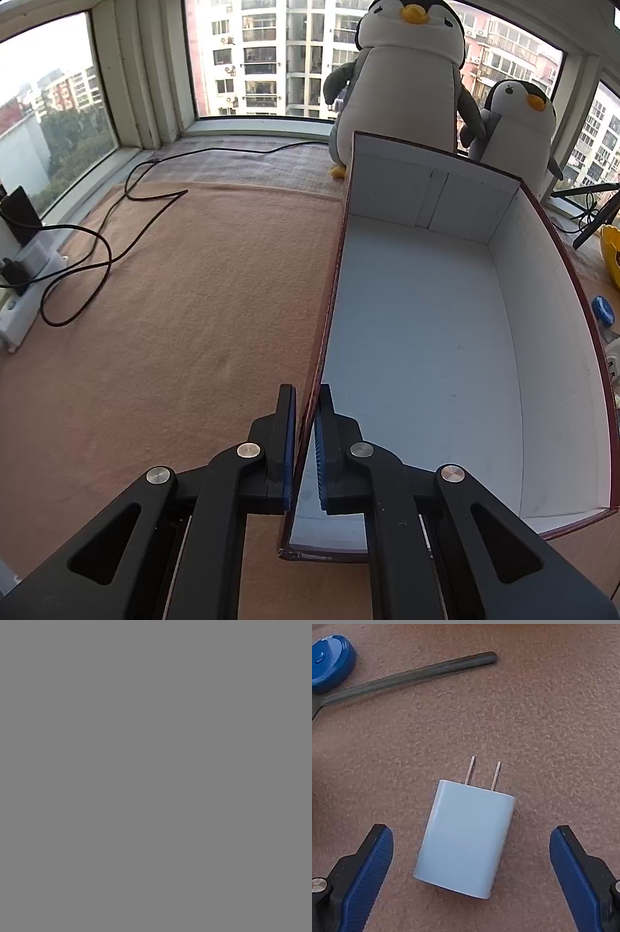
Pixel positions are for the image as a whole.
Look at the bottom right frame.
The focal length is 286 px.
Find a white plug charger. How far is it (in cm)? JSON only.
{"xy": [469, 803], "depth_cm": 12.3}
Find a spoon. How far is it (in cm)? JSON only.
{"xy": [385, 683], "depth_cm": 17.7}
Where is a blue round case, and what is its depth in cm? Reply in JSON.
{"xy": [325, 662], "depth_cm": 18.2}
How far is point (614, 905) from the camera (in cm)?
6.6
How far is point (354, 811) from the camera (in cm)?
15.2
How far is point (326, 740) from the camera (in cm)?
17.2
